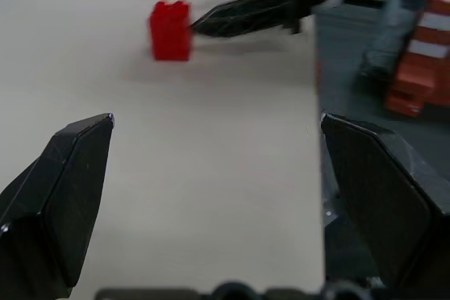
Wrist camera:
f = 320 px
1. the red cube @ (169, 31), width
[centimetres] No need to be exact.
Best guess: 3 centimetres.
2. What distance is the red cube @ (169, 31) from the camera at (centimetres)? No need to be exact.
It's about 25 centimetres away.
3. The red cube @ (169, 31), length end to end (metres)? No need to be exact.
Around 0.05 metres long.
